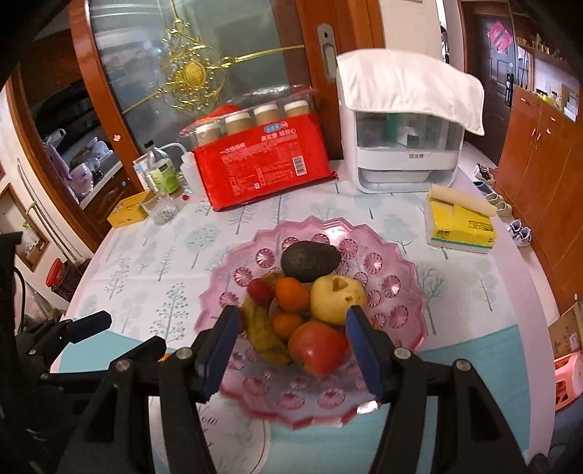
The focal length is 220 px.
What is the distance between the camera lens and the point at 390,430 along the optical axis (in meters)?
0.04

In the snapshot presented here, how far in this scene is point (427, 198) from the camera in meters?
0.35

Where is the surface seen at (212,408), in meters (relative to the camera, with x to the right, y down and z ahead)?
(-0.108, 0.214, 0.233)

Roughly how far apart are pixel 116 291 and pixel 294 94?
613 millimetres

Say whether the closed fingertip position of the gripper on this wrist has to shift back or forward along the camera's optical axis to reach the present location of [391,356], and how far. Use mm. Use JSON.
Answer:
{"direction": "back", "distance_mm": 55}

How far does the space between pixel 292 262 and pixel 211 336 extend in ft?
0.67

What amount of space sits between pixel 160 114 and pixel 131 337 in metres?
0.62

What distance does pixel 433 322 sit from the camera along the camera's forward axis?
25.7 centimetres

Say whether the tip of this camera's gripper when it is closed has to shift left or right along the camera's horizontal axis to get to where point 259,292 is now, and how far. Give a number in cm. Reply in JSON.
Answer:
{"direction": "left", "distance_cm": 3.9}

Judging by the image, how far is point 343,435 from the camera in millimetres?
191

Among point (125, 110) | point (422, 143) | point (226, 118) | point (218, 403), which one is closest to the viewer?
point (218, 403)

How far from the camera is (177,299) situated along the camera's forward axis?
36.1 centimetres

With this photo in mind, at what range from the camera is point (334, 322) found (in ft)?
0.81

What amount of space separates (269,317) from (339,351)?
101 millimetres

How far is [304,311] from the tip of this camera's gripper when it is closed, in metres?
0.15

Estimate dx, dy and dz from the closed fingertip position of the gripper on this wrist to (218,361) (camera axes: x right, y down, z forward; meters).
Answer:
(-0.031, 0.008, -0.050)

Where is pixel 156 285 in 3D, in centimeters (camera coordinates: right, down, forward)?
(-27.9, 7.1, 39.1)

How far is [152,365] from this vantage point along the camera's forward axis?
0.07 metres

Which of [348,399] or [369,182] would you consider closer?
[348,399]

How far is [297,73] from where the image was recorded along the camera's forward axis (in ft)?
1.42

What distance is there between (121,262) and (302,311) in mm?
508

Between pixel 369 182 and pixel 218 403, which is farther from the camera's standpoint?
pixel 369 182

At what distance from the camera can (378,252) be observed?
28.6cm

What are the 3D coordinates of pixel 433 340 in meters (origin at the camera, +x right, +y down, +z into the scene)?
(0.192, 0.122, 0.240)

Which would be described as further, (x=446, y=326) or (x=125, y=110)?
(x=125, y=110)

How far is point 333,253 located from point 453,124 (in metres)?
0.36

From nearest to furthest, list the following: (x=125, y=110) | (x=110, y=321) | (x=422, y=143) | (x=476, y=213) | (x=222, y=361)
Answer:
1. (x=222, y=361)
2. (x=110, y=321)
3. (x=476, y=213)
4. (x=422, y=143)
5. (x=125, y=110)
